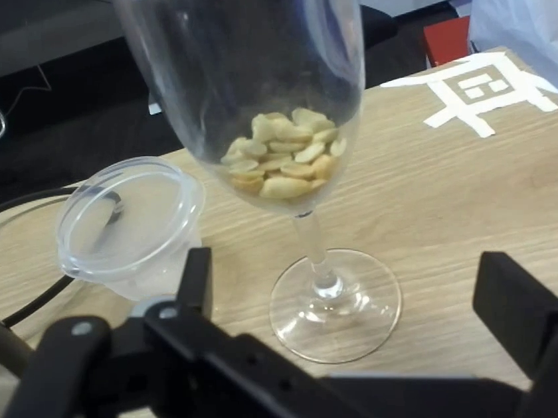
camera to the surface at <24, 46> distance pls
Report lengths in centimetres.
Measured from the camera, the surface at <24, 46> is 275.7 centimetres away.

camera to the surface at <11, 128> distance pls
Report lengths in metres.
In camera coordinates, the surface at <11, 128> has a depth of 2.632 metres.

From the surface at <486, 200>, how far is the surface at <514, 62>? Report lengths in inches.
The 3D distance between the surface at <486, 200> and the surface at <514, 62> comes to 6.1 inches.

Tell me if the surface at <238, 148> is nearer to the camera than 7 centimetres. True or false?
false

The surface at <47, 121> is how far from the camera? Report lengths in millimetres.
The surface at <47, 121> appears at a camera distance of 2578 millimetres.

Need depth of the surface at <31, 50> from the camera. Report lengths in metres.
The surface at <31, 50> sits 2.777 metres from the camera.

